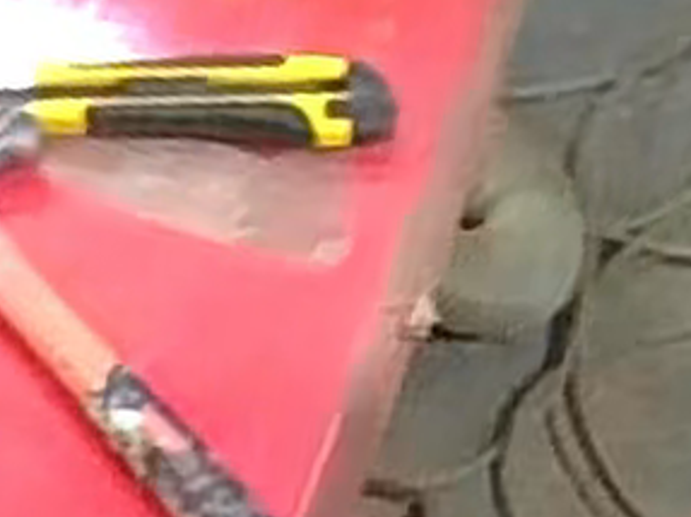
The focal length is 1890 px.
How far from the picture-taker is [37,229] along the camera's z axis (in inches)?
27.69

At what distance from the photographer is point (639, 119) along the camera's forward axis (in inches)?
78.41

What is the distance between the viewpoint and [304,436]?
0.679 m

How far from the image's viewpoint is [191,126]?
0.734 meters

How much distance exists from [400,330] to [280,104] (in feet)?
0.334

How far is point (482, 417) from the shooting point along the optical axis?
1.770m

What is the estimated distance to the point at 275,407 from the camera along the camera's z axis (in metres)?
0.685

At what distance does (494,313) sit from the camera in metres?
1.815

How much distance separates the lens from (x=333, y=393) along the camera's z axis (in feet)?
2.262

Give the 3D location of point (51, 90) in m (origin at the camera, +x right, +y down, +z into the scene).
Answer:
(-0.114, -0.065, 0.732)

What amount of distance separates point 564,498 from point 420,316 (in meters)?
1.037

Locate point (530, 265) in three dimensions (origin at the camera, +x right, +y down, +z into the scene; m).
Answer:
(0.181, 0.007, 1.846)

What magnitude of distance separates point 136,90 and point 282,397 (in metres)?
0.138

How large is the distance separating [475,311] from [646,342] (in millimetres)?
176

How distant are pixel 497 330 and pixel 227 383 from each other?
3.755 feet

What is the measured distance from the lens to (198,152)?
0.731m

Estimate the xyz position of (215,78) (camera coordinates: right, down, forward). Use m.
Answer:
(-0.050, -0.070, 0.732)

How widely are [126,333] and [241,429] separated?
56 mm
